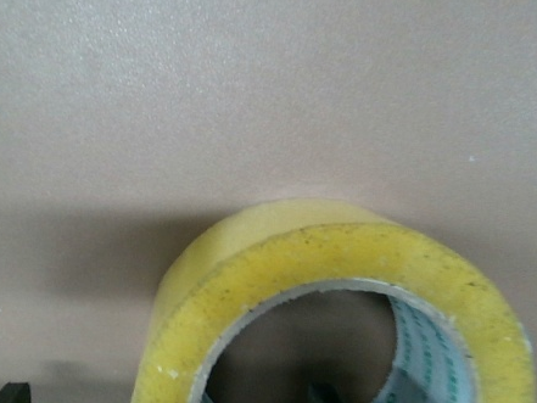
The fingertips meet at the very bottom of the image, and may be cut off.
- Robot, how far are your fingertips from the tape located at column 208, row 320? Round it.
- approx. 6 cm
